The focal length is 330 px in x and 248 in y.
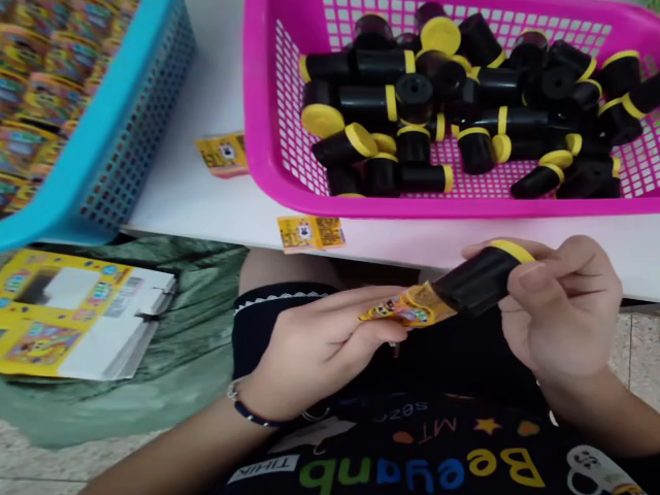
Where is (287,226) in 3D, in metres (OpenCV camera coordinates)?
(-0.032, -0.022, 0.319)

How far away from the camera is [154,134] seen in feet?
1.148

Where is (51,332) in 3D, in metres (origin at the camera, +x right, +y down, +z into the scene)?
(-0.483, 0.216, 0.780)

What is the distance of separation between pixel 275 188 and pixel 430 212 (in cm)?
9.4

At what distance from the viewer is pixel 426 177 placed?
0.290 m

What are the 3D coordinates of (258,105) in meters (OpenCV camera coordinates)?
(-0.038, -0.115, 0.257)

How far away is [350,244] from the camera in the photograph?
0.305m

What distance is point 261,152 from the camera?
0.240 metres

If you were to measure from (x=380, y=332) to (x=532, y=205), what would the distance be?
0.148 m

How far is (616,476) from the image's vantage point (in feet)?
0.410

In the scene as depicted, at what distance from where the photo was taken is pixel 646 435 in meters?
0.160

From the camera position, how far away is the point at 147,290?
0.805 metres

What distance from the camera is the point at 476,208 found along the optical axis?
0.205 metres

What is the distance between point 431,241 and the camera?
0.293 metres

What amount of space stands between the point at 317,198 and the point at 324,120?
0.362 feet

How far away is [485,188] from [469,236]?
71 mm

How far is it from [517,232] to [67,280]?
33.86 inches
